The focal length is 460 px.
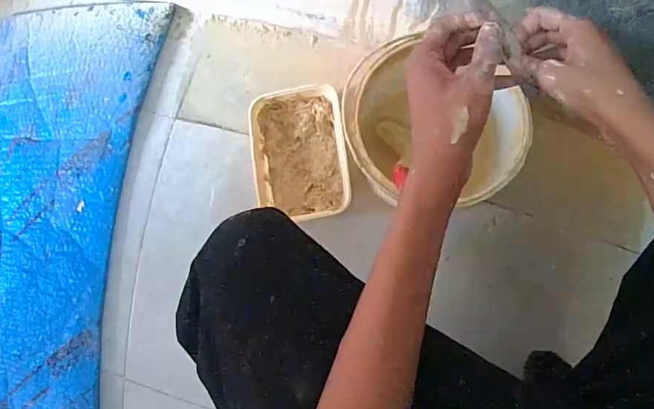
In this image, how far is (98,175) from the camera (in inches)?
25.00

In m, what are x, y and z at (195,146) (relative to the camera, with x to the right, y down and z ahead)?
(-0.195, -0.089, 0.646)

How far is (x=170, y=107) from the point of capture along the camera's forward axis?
0.65 m

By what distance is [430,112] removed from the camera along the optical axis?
29.5 cm

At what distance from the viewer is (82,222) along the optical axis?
63.4cm

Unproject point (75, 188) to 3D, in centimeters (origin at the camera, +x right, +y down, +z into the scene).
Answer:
(-40.0, -4.2, 63.5)

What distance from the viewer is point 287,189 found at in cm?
60.5

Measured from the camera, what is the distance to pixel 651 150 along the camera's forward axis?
0.757 ft

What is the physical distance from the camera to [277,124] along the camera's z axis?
2.006 feet

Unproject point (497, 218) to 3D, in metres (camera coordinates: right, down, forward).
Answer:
(0.248, 0.017, 0.632)

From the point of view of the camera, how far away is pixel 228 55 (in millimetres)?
653

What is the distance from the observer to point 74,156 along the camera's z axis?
0.64 m
